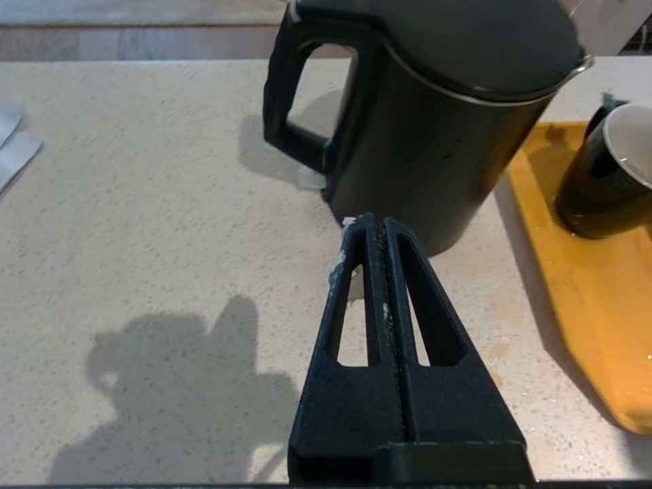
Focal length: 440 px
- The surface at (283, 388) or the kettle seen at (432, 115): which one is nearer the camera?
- The kettle seen at (432, 115).
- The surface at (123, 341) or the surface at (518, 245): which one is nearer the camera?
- The surface at (123, 341).
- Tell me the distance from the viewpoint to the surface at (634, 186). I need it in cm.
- Approx. 32.7cm.
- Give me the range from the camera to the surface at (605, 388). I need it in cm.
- Approx. 32.8cm.
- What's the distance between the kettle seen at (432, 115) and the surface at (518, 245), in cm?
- Approx. 20.6cm.
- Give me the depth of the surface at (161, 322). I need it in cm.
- Approx. 33.3cm.
